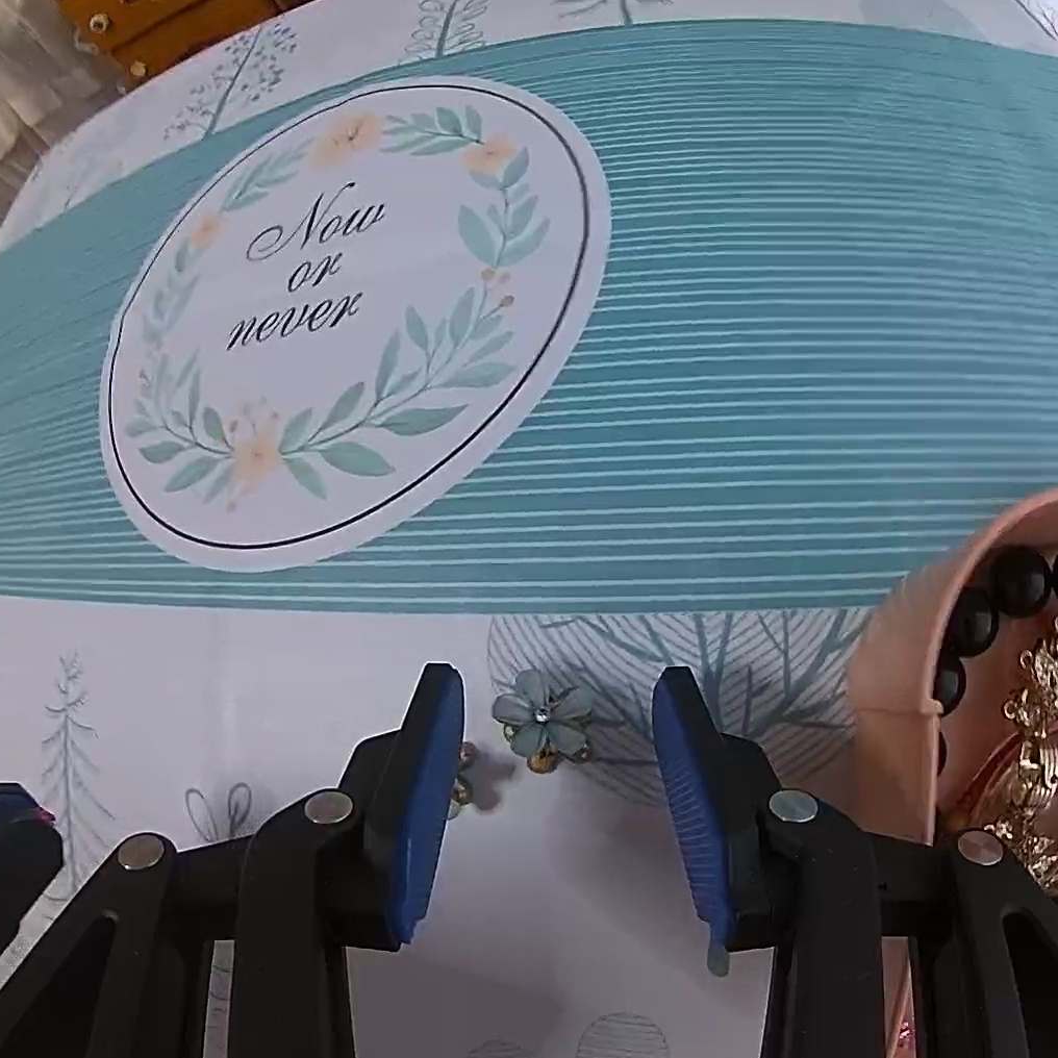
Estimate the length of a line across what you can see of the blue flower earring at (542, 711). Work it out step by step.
Actual size: about 2.3 cm
Endpoints: (542, 673), (542, 773)
Apparent size = 773 - 673 = 100 px
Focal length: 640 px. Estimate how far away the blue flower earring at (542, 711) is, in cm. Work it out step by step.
Distance = focal length * actual size / apparent size = 640 * 2.3 / 100 = 14.7 cm
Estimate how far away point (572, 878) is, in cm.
13.0
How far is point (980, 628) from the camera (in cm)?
11.1
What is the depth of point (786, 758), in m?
0.127
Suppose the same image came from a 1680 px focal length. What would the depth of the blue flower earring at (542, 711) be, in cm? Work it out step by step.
Distance = focal length * actual size / apparent size = 1680 * 2.3 / 100 = 38.6 cm
